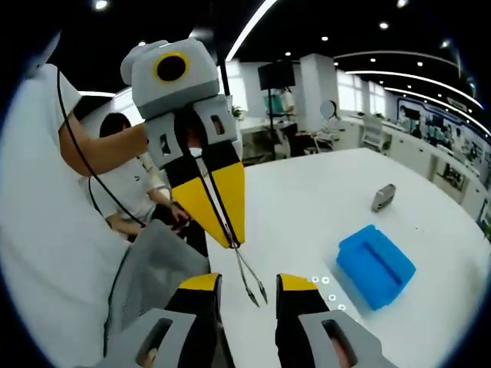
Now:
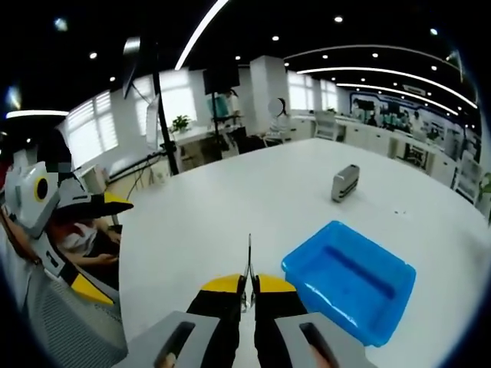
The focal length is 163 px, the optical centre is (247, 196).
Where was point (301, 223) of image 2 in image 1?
[349, 223]
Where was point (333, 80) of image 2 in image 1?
[381, 83]
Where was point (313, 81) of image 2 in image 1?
[362, 82]
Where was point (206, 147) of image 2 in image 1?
[258, 138]
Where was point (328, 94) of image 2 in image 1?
[376, 97]
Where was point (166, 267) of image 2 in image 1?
[253, 243]
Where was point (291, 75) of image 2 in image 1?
[340, 74]
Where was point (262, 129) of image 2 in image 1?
[313, 128]
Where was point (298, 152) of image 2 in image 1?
[349, 161]
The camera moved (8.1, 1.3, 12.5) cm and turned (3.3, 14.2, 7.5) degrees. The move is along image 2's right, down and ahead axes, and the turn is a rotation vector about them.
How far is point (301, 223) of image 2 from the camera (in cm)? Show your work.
In image 1: (349, 223)
Lens distortion: too large to triangulate
Estimated depth ≈ 31.2 cm
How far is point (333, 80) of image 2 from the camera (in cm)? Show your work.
In image 1: (381, 83)
Lens distortion: too large to triangulate
Estimated depth ≈ 455.4 cm
